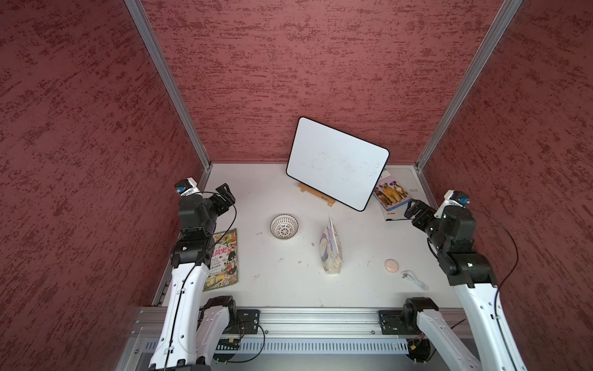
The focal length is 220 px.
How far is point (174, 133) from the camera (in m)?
0.978
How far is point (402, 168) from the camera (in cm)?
123.9
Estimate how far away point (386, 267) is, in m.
0.866
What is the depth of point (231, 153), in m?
1.224
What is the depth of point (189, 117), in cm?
104.2
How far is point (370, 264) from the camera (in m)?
0.885
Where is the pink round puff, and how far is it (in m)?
(391, 266), 0.865 m
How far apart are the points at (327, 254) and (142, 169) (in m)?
0.706
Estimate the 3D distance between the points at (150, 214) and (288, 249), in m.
0.532
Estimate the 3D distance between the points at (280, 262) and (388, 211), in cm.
52.9
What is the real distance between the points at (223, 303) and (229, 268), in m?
0.220
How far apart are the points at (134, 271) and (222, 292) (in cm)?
29.6
